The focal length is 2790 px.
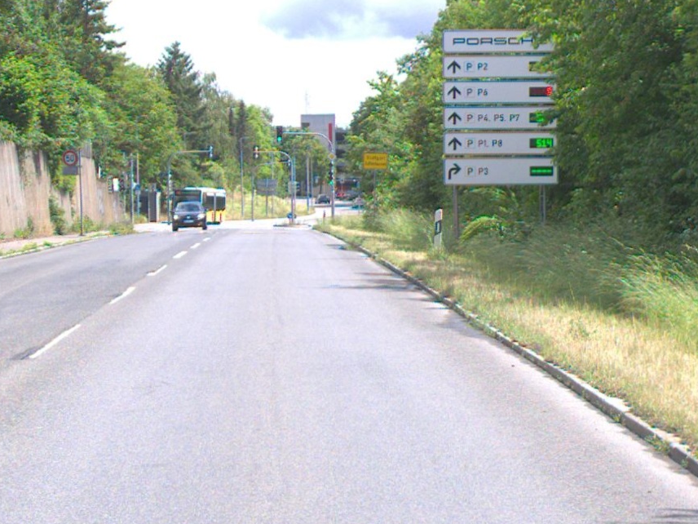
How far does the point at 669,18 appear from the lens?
42121 mm

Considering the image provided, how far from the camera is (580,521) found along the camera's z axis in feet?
42.6

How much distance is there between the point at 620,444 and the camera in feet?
55.3

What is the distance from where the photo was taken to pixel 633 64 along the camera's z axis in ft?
144

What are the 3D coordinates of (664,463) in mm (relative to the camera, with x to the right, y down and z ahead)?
(1767, 1120, 15699)

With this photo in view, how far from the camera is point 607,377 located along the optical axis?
20683mm

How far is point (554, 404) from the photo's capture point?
19.5 m

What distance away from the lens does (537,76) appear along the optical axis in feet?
200

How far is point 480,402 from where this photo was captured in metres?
19.7

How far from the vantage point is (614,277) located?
36.2 meters
